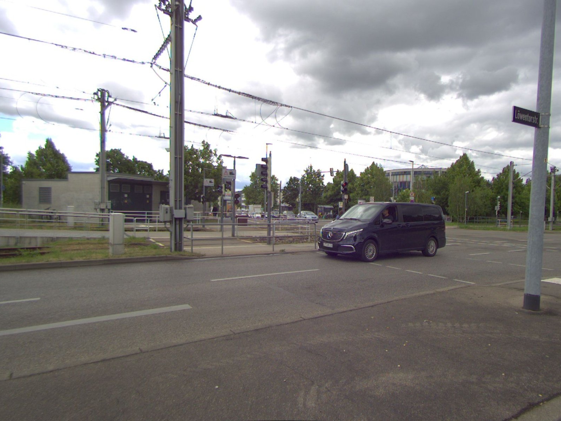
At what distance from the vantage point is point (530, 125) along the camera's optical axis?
4941 mm

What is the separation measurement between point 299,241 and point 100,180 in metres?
14.6

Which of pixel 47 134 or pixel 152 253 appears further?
pixel 47 134

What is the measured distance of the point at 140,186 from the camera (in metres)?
30.7

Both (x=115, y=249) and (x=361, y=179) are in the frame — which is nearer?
(x=115, y=249)

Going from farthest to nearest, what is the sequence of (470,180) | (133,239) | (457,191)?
(470,180)
(457,191)
(133,239)

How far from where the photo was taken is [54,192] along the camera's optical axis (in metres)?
28.2

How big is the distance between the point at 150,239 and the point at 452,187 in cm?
5276

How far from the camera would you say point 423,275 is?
8.04m

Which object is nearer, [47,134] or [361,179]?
[47,134]

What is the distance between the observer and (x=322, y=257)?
418 inches

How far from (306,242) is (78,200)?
2108cm

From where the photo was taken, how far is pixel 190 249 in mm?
11986

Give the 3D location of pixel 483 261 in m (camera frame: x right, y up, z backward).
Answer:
(6.24, -1.51, -10.49)

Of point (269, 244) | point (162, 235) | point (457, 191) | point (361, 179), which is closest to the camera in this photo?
point (269, 244)

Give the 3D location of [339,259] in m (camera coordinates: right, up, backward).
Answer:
(1.78, -1.42, -10.40)

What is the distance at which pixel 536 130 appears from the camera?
190 inches

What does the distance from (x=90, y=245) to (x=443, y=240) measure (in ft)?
43.0

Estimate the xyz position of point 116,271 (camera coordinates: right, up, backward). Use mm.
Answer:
(-3727, -1330, -7909)

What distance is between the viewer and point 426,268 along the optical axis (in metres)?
8.97

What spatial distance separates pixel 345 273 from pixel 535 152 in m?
4.41

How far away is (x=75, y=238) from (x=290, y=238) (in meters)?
9.65

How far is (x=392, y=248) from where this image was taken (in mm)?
11259
